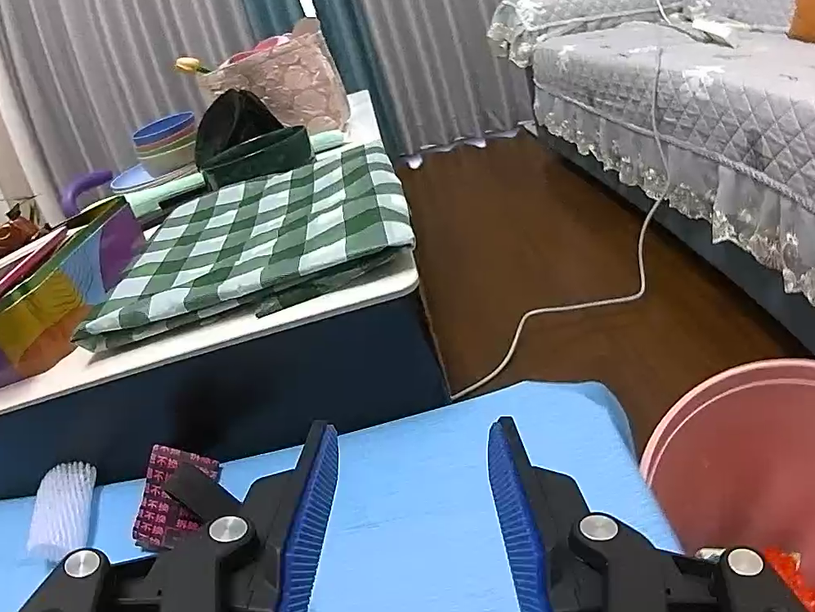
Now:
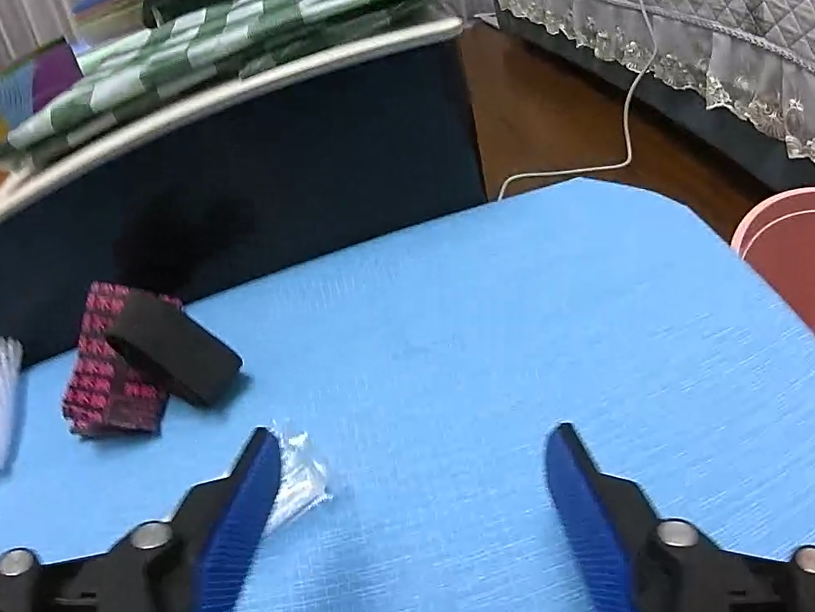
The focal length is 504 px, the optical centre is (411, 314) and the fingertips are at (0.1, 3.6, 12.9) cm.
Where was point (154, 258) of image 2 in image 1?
[196, 417]
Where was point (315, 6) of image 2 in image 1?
[311, 252]
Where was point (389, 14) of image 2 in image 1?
[363, 268]
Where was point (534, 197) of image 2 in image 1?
[484, 402]
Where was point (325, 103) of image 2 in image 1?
[317, 340]
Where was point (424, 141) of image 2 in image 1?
[394, 365]
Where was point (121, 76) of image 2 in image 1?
[170, 293]
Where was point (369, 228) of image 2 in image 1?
[357, 420]
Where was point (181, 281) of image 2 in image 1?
[217, 439]
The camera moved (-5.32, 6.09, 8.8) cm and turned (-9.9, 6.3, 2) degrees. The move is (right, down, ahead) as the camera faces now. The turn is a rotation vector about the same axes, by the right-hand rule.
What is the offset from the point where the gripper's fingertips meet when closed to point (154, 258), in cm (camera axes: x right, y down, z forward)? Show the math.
In image 1: (196, 417)
Lens distortion: too large to triangulate
Estimated depth ≈ 23.7 cm
Right of the camera ≈ -13.4 cm
Down from the camera ≈ -2.9 cm
From the fingertips = (right, down, depth) - fingertips = (-13.4, -2.9, 23.7) - (0.1, 3.6, 12.9) = (-13.5, -6.5, 10.8) cm
Between the fingers? no
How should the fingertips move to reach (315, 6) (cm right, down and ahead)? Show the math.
In image 1: (311, 252)
Lens distortion: too large to triangulate
Estimated depth ≈ 20.6 cm
Right of the camera ≈ -4.6 cm
Down from the camera ≈ -14.7 cm
From the fingertips = (right, down, depth) - fingertips = (-4.6, -14.7, 20.6) - (0.1, 3.6, 12.9) = (-4.7, -18.3, 7.7) cm
Between the fingers? no
